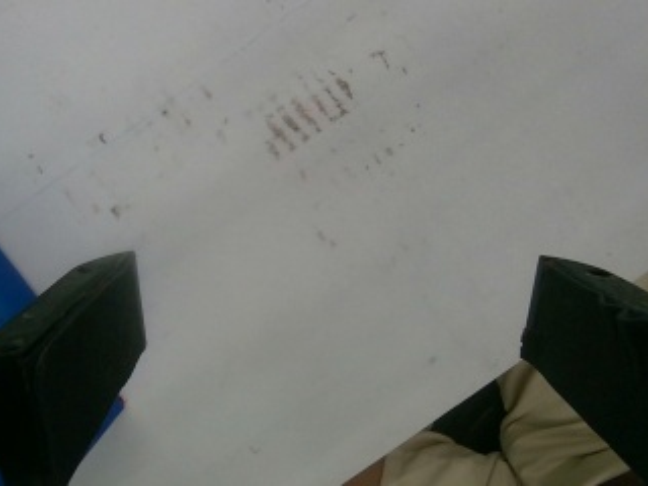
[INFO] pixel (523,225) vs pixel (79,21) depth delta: 51 millimetres
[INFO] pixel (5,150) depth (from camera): 282 millimetres
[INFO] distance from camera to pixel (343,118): 312 millimetres
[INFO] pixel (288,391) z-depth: 319 millimetres
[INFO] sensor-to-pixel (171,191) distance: 299 millimetres
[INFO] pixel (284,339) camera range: 316 millimetres
